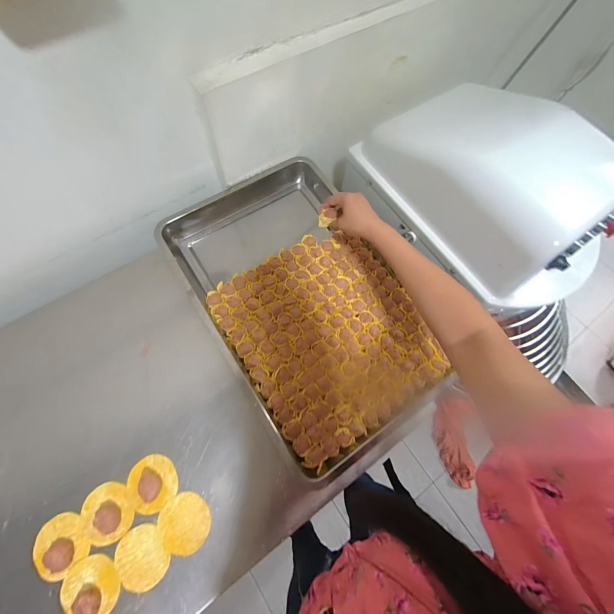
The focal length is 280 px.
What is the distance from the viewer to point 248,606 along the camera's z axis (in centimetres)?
99.9

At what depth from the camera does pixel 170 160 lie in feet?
1.772

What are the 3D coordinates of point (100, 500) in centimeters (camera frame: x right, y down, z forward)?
(-33.9, 31.8, 45.8)

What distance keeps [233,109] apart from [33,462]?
0.693m

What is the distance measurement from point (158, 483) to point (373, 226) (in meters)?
0.549

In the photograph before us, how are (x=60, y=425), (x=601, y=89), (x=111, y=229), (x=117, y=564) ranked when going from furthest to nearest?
1. (x=601, y=89)
2. (x=111, y=229)
3. (x=60, y=425)
4. (x=117, y=564)

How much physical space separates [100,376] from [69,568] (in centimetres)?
29.0

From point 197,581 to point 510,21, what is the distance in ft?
4.881

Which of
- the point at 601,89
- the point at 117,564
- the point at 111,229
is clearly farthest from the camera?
the point at 601,89

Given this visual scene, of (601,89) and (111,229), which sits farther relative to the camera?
(601,89)

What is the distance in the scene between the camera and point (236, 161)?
0.573 m

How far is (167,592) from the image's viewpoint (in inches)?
16.85

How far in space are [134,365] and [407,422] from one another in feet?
1.727

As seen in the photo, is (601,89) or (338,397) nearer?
(338,397)

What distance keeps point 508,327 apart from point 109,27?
904 mm

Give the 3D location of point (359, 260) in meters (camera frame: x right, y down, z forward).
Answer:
(0.111, -0.100, 0.593)

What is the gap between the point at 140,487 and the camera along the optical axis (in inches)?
17.72

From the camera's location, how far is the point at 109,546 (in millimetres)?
442

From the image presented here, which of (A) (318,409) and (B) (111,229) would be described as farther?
(B) (111,229)

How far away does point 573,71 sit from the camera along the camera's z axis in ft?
2.358

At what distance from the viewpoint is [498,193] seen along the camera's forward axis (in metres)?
0.501

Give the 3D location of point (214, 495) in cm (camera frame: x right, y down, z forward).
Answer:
(-15.7, 31.9, 47.3)

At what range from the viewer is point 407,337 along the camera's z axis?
54.6 cm
